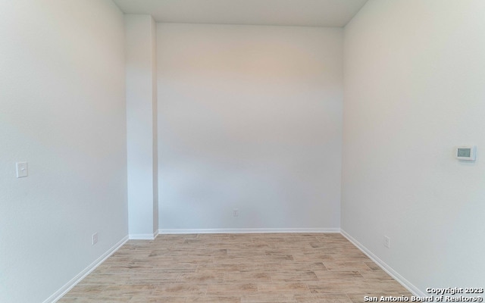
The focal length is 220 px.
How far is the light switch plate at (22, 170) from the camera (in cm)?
163.8
